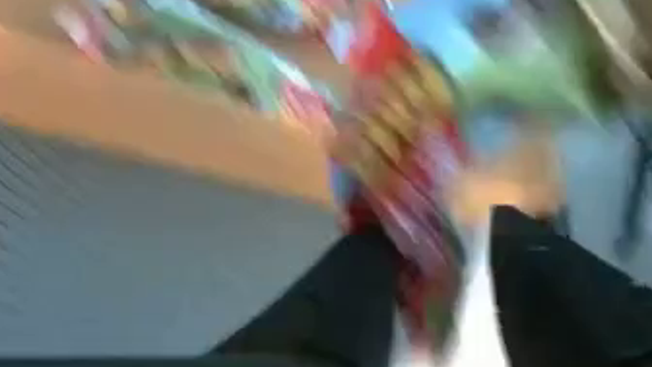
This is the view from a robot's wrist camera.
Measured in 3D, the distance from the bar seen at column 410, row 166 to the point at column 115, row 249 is 0.158 meters.
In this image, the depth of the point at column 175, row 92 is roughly 0.187 meters.
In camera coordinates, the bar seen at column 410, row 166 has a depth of 0.099 meters.
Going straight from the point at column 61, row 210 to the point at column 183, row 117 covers 0.062 meters.
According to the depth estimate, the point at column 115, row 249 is 0.229 meters from the camera.
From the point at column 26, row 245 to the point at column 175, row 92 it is 0.075 meters.
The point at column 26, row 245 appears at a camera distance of 0.214 meters.
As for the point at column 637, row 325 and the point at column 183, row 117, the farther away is the point at column 183, row 117.
